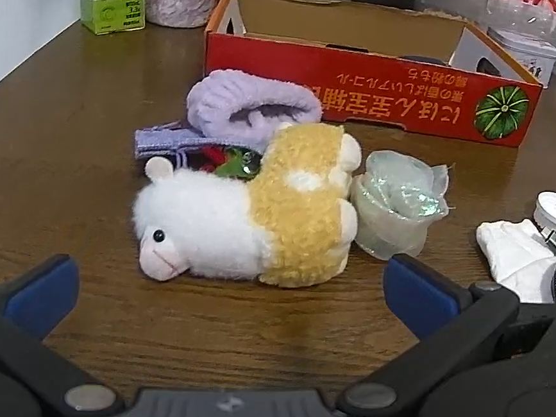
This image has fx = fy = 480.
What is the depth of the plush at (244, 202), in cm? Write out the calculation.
Actual size: about 11.6 cm
Edges: (135, 199), (355, 207)
Apparent size = sqrt((355 - 135)^2 + (207 - 199)^2) = 220 px
Distance = focal length * actual size / apparent size = 480 * 11.6 / 220 = 25.3 cm
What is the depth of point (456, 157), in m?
0.400
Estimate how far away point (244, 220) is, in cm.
23.4
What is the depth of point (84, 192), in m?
0.316
